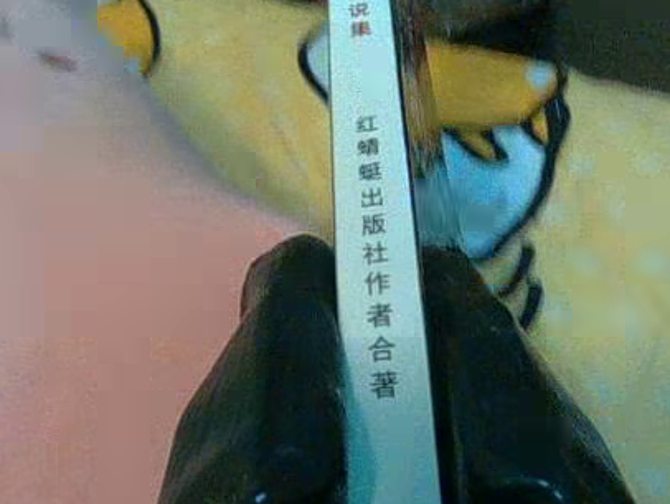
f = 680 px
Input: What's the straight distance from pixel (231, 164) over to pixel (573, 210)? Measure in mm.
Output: 158 millimetres
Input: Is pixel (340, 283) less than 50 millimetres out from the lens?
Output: no
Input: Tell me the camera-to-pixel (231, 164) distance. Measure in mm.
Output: 324 millimetres
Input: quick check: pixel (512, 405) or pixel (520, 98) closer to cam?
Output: pixel (512, 405)
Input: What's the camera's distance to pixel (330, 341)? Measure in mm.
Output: 71 millimetres
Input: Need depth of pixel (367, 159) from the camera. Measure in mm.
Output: 85 millimetres
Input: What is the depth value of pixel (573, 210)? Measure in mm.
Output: 286 millimetres
